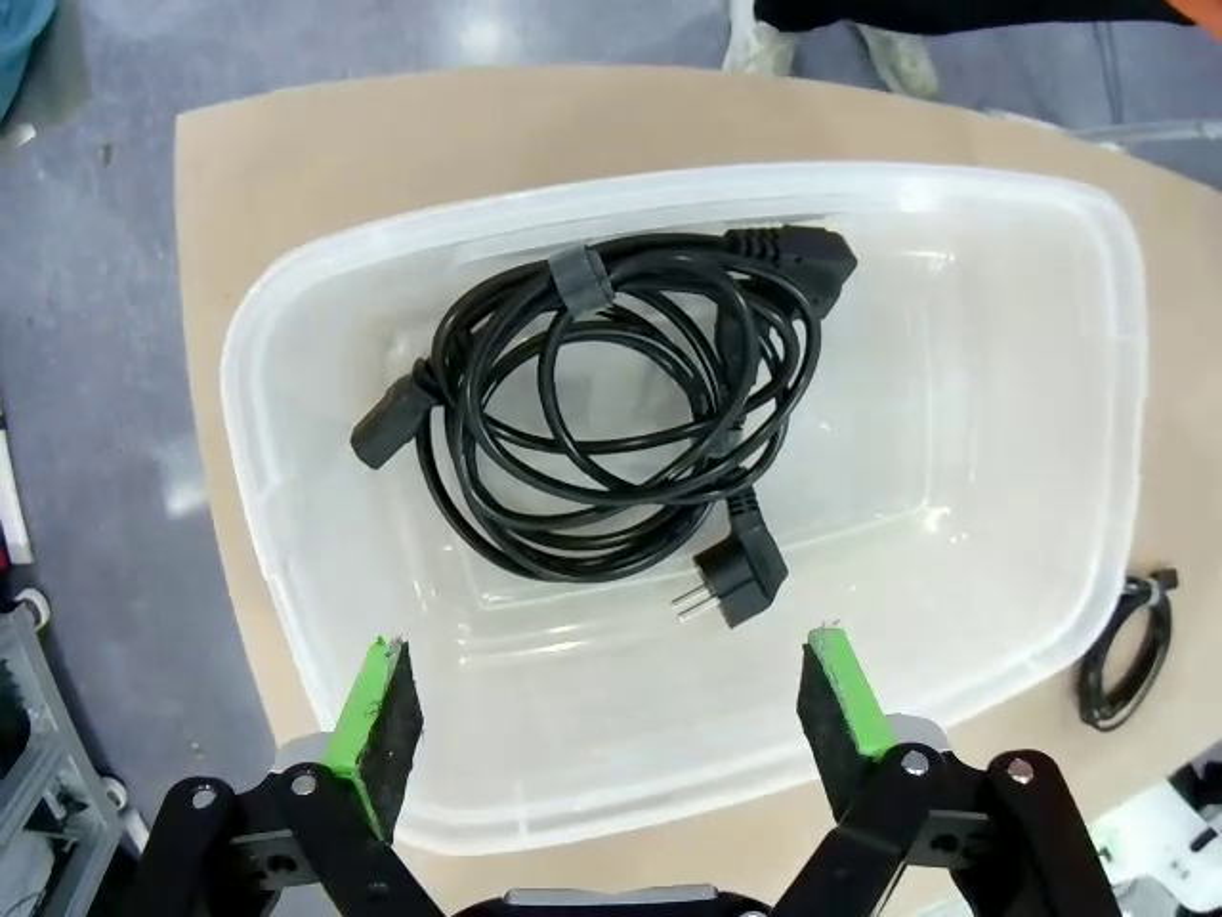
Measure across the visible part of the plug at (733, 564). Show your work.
Real size ≈ 3.5 cm
Edge pixels: (708, 549), (777, 590)
Apparent size = sqrt((777 - 708)^2 + (590 - 549)^2) = 80 px
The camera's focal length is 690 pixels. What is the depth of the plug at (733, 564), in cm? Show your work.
Distance from the camera = focal length * real size / apparent size = 690 * 3.5 / 80 = 30.2 cm
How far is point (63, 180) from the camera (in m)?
0.902
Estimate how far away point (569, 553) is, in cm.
29.3
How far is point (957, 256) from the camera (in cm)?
29.6
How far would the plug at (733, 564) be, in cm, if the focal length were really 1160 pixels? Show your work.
Distance from the camera = focal length * real size / apparent size = 1160 * 3.5 / 80 = 50.8 cm
